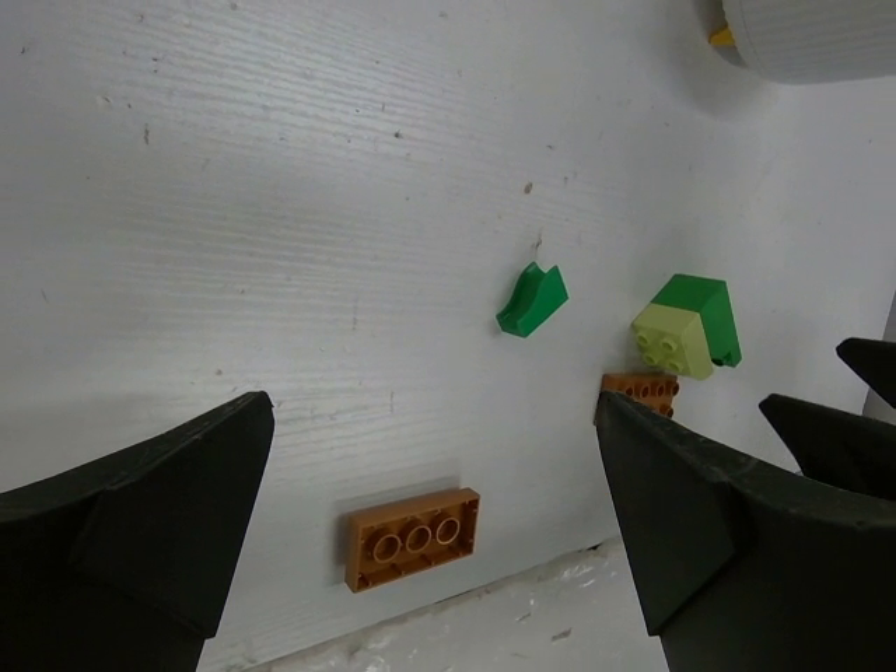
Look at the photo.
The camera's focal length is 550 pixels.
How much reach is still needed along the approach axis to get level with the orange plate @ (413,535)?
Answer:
The remaining forward travel before the fingers are even with the orange plate @ (413,535) is 0.7 centimeters.
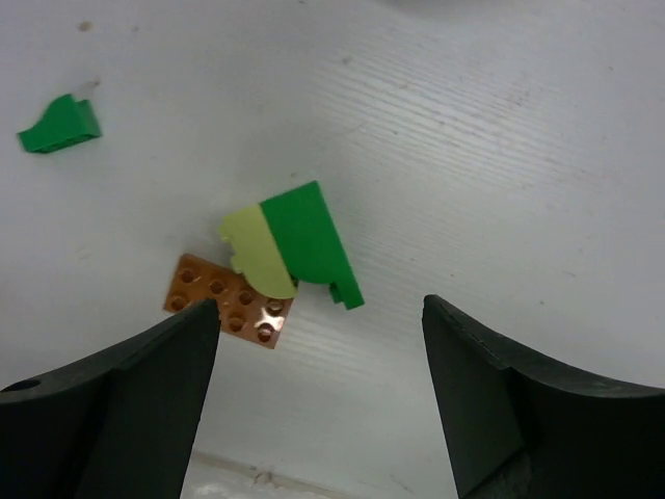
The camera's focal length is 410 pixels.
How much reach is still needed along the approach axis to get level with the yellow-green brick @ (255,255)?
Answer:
The remaining forward travel before the fingers are even with the yellow-green brick @ (255,255) is 4.2 centimeters.
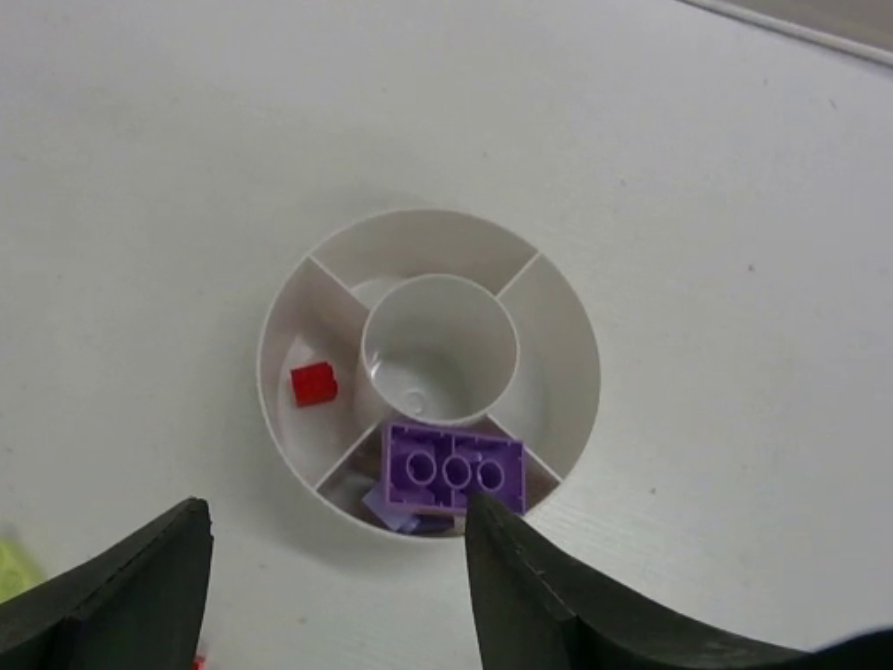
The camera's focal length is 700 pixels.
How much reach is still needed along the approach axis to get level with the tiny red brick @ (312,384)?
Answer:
The remaining forward travel before the fingers are even with the tiny red brick @ (312,384) is 15.6 centimeters.
